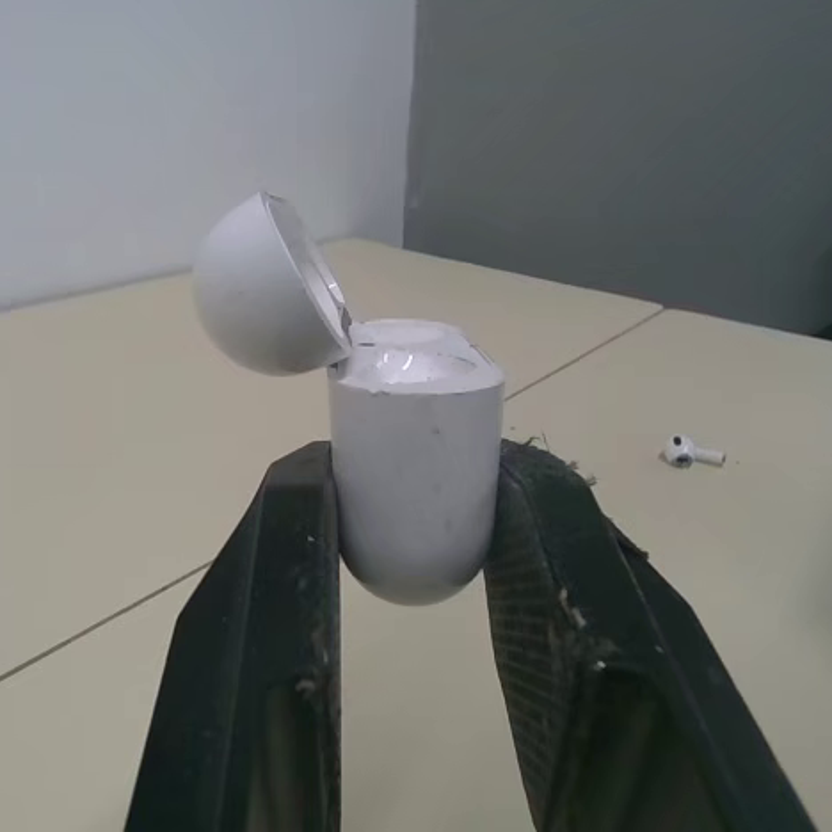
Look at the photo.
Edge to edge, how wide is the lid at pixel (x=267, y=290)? 1.6 cm
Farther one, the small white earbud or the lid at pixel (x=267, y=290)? The small white earbud
